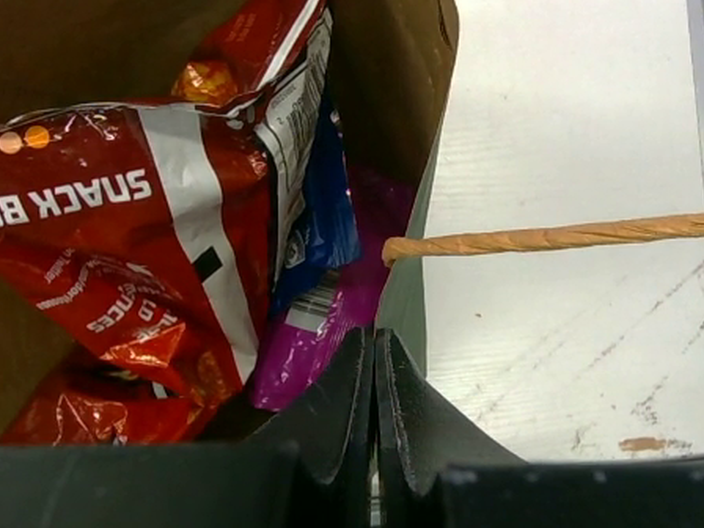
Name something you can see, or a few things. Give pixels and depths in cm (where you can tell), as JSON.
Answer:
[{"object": "magenta pack", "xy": [338, 319]}, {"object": "blue pack", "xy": [329, 217], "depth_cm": 24.6}]

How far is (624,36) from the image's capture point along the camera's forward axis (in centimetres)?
41.3

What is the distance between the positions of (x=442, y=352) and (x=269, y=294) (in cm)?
20.5

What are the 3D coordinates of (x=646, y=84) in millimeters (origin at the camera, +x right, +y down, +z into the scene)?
(202, -123, 413)

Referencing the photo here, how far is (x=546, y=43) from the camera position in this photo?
0.412 meters

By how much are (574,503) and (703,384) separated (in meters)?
0.447

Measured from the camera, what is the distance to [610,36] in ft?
1.353

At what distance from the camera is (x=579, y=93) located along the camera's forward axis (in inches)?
16.21

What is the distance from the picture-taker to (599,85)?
0.412 meters

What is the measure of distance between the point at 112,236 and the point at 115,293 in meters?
0.027

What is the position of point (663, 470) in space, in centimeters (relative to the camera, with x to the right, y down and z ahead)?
(1.7, 1.1, 3.2)

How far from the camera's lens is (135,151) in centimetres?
16.2

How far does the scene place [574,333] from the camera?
1.343 feet

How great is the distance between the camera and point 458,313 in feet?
1.341

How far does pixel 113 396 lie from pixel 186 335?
0.052 m

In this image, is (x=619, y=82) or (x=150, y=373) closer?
(x=150, y=373)

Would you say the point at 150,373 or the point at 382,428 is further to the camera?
the point at 150,373

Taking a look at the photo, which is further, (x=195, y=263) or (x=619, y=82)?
(x=619, y=82)
